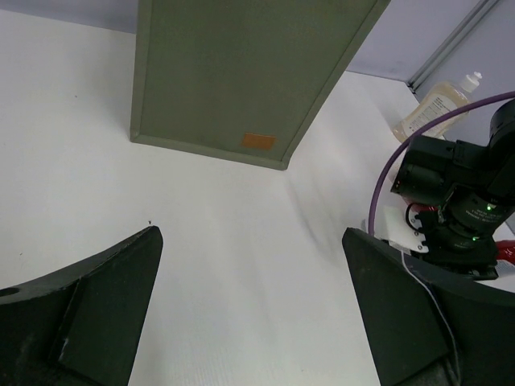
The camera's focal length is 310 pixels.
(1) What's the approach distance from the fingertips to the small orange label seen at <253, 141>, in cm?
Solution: 28.9
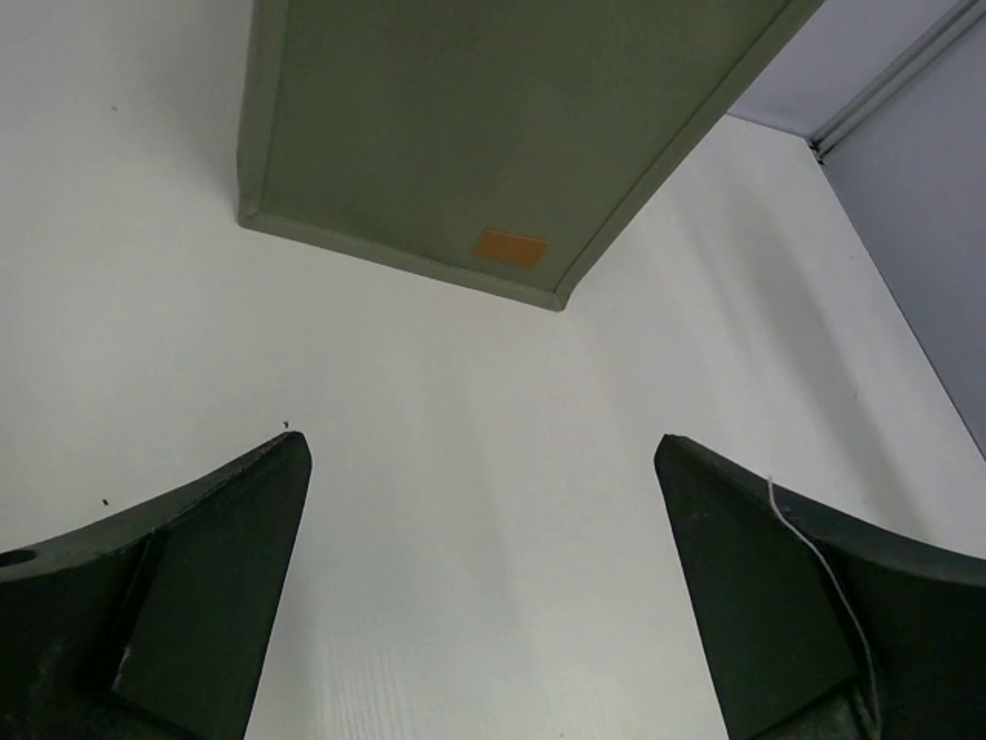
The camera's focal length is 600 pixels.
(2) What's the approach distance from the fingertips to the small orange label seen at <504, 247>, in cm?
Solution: 26.7
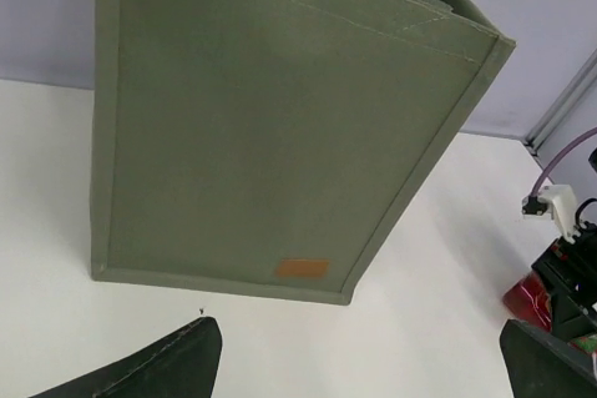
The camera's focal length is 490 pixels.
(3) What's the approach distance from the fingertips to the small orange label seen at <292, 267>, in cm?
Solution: 22.5
